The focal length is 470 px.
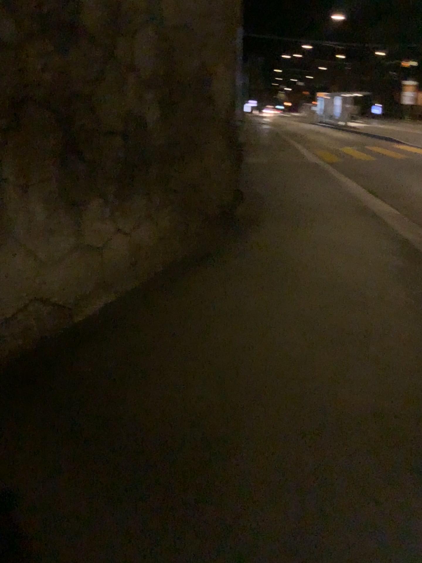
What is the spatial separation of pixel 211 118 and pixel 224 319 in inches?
89.9

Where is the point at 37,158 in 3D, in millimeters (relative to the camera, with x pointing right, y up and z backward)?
(-976, 660, -2629)

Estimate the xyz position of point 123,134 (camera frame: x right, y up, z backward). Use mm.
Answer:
(-633, 1026, -3383)

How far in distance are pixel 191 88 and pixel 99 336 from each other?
8.46 feet

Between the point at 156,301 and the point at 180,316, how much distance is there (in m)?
0.33

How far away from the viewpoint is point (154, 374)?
2621mm

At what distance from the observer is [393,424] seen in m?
2.28

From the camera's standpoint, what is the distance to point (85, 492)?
1812 mm

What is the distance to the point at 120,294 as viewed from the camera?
368 centimetres

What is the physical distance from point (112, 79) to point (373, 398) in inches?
102

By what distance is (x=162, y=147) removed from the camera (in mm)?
4020

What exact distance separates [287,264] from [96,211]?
2.04 metres

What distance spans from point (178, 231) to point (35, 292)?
1.94 meters

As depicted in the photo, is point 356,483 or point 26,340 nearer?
point 356,483

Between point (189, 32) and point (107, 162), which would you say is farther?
point (189, 32)

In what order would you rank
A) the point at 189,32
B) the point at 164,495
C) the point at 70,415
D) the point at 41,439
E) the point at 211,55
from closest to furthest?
the point at 164,495 → the point at 41,439 → the point at 70,415 → the point at 189,32 → the point at 211,55

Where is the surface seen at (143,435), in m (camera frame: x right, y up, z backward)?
(-0.31, -0.73, -2.13)

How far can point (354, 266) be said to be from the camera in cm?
450

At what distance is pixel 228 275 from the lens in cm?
420

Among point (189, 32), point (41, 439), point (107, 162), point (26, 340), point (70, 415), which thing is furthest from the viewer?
point (189, 32)

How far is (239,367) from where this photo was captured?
2719 mm

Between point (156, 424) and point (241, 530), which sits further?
point (156, 424)

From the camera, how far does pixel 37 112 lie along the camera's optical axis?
2.62m
